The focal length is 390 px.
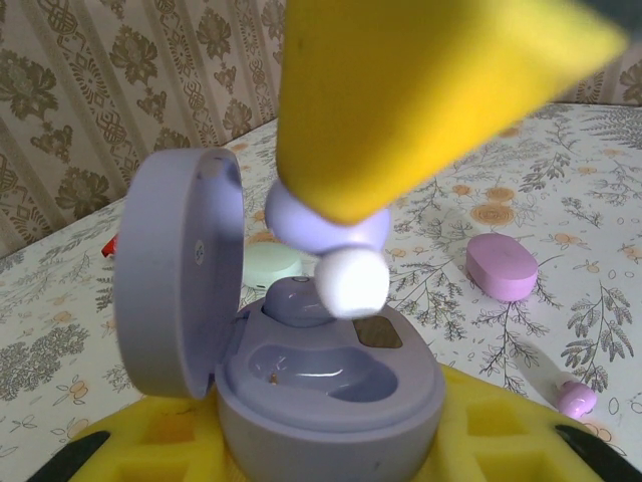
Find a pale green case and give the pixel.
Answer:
(273, 266)

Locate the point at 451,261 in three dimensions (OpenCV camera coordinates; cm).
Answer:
(10.7, 1.7, 32.8)

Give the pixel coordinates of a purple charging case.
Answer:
(331,397)

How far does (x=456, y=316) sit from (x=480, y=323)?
0.017m

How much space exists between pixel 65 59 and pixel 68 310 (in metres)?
0.311

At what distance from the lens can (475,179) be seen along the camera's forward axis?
1.436 ft

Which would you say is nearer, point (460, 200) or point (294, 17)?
point (294, 17)

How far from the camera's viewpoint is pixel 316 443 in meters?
0.050

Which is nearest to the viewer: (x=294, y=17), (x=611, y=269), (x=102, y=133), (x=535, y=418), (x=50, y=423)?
(x=294, y=17)

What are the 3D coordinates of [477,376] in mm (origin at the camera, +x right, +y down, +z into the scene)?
(94, 82, 238)

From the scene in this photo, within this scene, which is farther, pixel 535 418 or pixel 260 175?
pixel 260 175

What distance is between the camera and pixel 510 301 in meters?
0.282

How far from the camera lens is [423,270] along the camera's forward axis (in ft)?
1.067

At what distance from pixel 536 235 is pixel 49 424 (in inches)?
15.61

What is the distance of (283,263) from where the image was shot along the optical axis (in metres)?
0.320

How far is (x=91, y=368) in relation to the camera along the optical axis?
0.946ft

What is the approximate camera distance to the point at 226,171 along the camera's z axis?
3.03 inches

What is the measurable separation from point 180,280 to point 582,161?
0.507 m

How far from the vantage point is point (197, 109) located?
61.5cm
